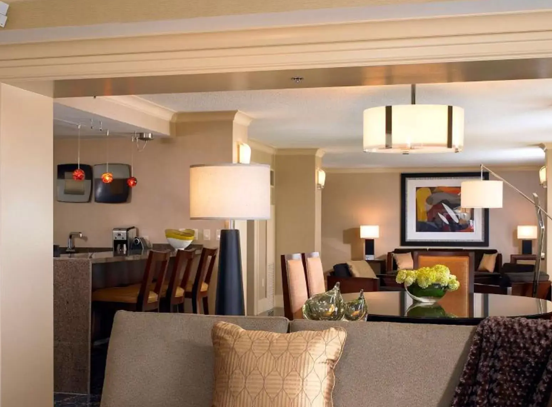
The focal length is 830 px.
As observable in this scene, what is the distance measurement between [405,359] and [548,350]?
1.59ft

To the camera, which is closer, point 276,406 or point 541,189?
point 276,406

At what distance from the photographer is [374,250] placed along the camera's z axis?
48.9 feet

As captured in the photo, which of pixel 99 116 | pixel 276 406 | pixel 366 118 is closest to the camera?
pixel 276 406

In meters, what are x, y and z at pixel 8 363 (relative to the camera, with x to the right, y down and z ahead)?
(-1.43, 0.86, 4.39)

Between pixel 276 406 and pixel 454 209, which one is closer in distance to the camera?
pixel 276 406

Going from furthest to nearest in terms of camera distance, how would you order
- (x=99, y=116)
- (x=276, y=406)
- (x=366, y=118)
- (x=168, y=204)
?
1. (x=168, y=204)
2. (x=99, y=116)
3. (x=366, y=118)
4. (x=276, y=406)

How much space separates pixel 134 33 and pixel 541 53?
192 centimetres

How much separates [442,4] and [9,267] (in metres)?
2.57

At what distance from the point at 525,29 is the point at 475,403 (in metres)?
1.81

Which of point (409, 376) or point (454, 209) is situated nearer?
point (409, 376)

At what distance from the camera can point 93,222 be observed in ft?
28.2

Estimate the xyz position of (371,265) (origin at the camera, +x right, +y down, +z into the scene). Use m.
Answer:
(1.60, 1.05, 14.17)

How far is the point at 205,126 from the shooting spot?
828 centimetres

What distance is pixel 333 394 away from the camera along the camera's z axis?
295 centimetres

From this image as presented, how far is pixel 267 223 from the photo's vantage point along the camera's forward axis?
442 inches

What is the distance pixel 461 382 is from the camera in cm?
285

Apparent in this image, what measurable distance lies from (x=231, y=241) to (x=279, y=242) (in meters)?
7.60

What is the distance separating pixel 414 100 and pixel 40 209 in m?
2.60

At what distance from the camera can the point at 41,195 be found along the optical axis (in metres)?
4.73

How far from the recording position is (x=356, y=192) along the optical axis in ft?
49.7

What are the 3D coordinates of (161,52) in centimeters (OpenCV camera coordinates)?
(-58, -75, 418)

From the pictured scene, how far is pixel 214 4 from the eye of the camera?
3860mm
